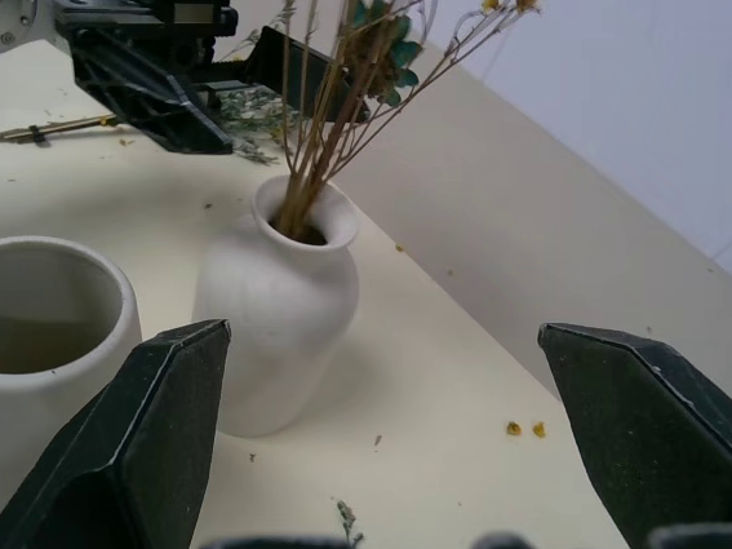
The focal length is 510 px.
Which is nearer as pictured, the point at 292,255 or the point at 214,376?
the point at 214,376

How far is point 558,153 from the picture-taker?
67.2 cm

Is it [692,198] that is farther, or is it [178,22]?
[692,198]

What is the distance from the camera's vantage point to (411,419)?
33.8 centimetres

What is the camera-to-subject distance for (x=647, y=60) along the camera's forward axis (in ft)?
1.892

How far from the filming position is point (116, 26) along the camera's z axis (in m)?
0.204

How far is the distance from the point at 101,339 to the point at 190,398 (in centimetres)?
13.1

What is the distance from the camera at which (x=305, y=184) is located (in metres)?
0.219

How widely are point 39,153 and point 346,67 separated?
30.2cm

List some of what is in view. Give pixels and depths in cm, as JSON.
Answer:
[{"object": "grey-green bouquet", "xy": [244, 106], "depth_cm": 48.0}]

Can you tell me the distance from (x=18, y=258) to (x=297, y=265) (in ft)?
0.335

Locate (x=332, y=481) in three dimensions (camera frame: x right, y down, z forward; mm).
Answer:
(-19, 119, 288)

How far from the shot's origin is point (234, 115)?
47.2 centimetres

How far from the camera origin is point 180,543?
0.234 ft

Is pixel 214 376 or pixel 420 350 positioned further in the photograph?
pixel 420 350

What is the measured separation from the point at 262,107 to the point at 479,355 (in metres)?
0.310

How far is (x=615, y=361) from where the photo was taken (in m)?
0.078

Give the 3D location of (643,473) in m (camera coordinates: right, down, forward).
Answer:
(0.040, 0.028, 0.073)
